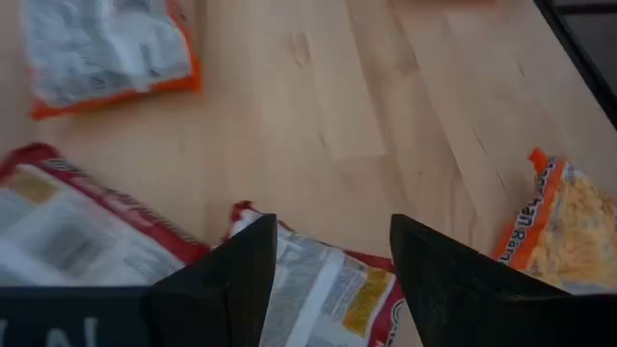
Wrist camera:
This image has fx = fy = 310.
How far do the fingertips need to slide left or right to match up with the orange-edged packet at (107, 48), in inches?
About 5.7 in to the left, I think.
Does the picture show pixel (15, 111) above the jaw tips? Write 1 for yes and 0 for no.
1.
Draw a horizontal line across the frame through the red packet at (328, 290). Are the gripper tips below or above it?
In the frame, the gripper tips are above the red packet at (328, 290).
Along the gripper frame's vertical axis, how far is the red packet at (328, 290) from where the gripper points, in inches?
Shift 2.1 in down.
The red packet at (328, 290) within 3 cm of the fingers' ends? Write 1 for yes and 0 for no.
0
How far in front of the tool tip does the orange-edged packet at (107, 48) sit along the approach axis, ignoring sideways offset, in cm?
About 12.2 cm.
